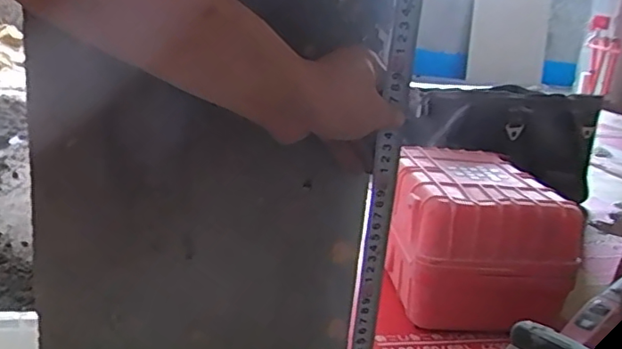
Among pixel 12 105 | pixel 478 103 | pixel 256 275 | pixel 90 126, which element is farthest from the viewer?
pixel 12 105

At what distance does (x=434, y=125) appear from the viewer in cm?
127.7

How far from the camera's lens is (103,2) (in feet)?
1.094

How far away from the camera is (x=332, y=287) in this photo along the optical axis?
534 mm

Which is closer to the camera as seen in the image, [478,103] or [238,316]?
[238,316]

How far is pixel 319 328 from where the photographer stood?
542mm

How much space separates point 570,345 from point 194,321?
37.5cm

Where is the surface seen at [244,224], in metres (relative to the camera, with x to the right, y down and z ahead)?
(-0.058, 0.044, 0.509)

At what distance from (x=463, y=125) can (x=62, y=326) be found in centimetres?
97.1

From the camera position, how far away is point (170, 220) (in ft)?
1.614

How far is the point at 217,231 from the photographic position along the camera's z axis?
0.504 metres

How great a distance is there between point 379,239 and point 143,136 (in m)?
0.219

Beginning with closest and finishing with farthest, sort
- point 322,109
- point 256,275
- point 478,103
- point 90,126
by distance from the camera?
point 322,109, point 90,126, point 256,275, point 478,103

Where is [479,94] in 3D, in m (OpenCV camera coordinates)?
(0.361, -0.171, 1.239)

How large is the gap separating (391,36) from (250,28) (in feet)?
0.517

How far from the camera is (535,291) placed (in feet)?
2.669

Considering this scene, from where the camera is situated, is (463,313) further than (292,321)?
Yes

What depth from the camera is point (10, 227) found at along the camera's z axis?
50.95 inches

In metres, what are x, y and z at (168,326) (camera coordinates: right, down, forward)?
(-0.126, 0.135, 0.514)

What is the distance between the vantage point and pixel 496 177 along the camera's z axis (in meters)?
0.929

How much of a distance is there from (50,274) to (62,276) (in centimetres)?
1.0

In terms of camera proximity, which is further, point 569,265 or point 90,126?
point 569,265

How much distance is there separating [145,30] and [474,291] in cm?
62.8
